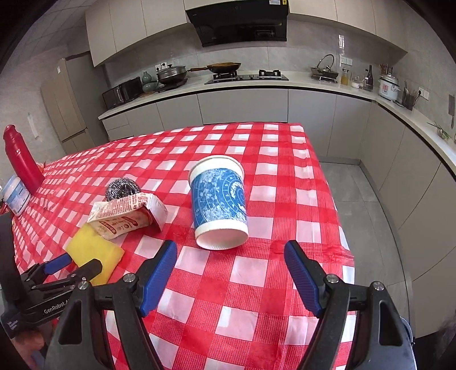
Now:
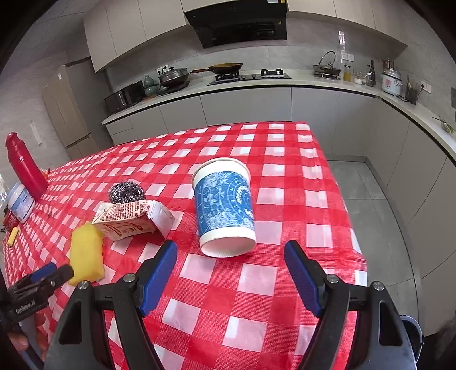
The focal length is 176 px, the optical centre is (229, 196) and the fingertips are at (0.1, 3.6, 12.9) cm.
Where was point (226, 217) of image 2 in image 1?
[221, 211]
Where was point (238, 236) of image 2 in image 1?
[232, 228]
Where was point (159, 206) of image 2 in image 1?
[156, 199]
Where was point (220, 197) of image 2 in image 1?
[215, 192]
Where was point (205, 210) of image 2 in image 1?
[201, 204]
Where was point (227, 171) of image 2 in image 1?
[222, 168]
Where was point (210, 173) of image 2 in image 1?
[206, 169]
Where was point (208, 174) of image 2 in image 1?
[204, 170]
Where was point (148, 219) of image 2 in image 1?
[145, 210]
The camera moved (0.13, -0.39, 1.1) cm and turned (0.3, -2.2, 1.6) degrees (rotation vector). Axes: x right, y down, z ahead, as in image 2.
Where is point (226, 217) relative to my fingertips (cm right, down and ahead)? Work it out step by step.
Same point in image 1: (221, 211)
Lens distortion: small
Without the rotation = (221, 211) rotated by (-0.3, 2.2, -1.6) degrees = (228, 212)
Parallax in y = 212 - 217 = -5 px, too small to triangulate
Depth by eye ≈ 15.0 cm
Right of the camera = (x - centre x) * depth / focal length = (226 - 229) * 15.0 / 176 = -0.3 cm
Down from the camera = (y - centre y) * depth / focal length = (217 - 196) * 15.0 / 176 = 1.8 cm
From the fingertips = (right, down, depth) - fingertips = (-0.3, 1.8, 15.0) - (0.1, 3.6, 12.9) = (-0.4, -1.8, 2.1) cm
Between the fingers? no
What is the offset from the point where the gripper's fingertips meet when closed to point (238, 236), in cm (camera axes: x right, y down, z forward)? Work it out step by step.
Same point in image 1: (232, 228)
Lens distortion: small
Without the rotation = (232, 228) rotated by (-0.3, 2.2, -1.6) degrees = (240, 229)
Parallax in y = 229 - 236 = -7 px, too small to triangulate
Depth by eye ≈ 14.3 cm
Right of the camera = (x - centre x) * depth / focal length = (238 - 229) * 14.3 / 176 = 0.7 cm
Down from the camera = (y - centre y) * depth / focal length = (236 - 196) * 14.3 / 176 = 3.2 cm
From the fingertips = (right, down, depth) - fingertips = (0.7, 3.2, 14.3) - (0.1, 3.6, 12.9) = (0.6, -0.4, 1.4) cm
Between the fingers? maybe
